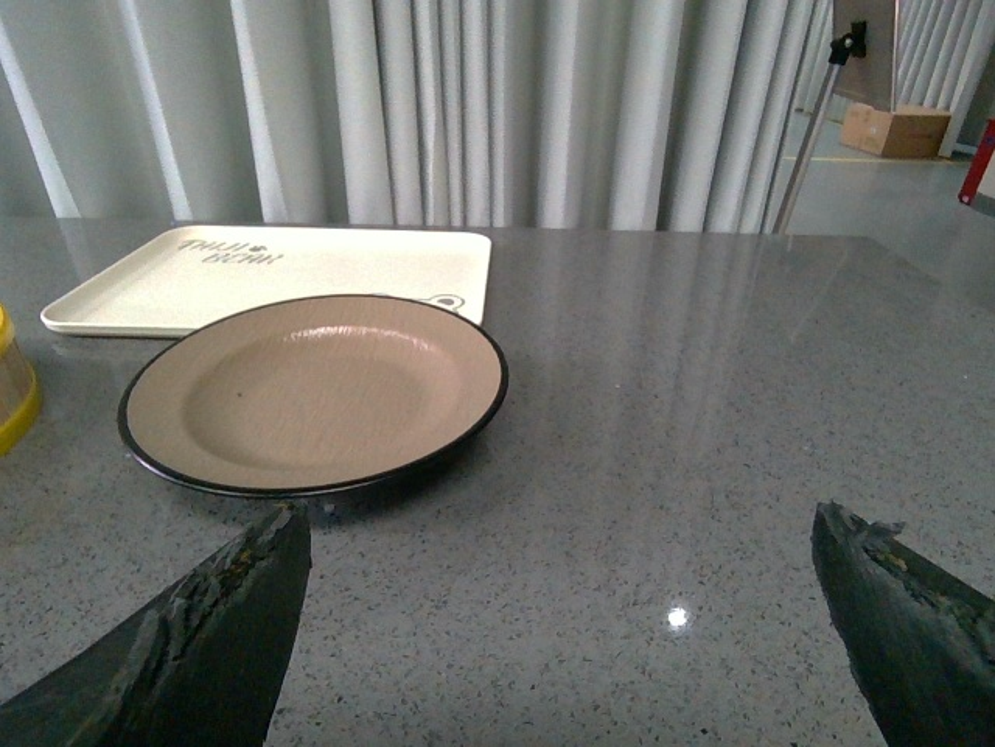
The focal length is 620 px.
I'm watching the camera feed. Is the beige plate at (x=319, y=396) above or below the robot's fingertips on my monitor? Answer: above
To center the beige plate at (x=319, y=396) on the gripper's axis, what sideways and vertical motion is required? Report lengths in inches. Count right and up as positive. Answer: [-5.1, -5.8]
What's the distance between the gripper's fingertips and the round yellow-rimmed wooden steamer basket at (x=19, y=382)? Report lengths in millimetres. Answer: 440
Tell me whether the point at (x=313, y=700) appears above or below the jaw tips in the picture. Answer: below
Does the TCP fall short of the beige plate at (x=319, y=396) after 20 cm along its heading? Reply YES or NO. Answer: YES
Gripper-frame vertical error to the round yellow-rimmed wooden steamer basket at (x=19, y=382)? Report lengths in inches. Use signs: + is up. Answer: -5.2
